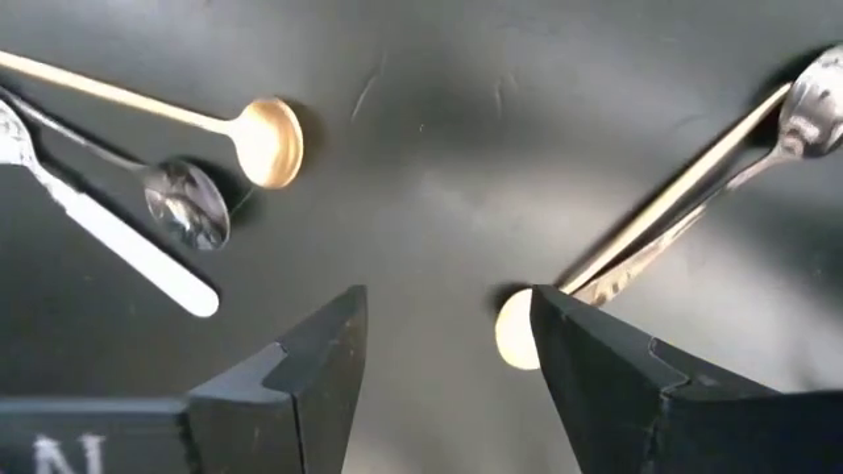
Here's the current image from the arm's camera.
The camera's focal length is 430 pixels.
The dark silver spoon at (186, 202) is, relative to the gripper in this image, on the left.
Centring the gold spoon at (265, 132) horizontally in the photo means moving it to the right.
The vertical direction in the image that takes the gripper toward the gold spoon at (265, 132) is up.
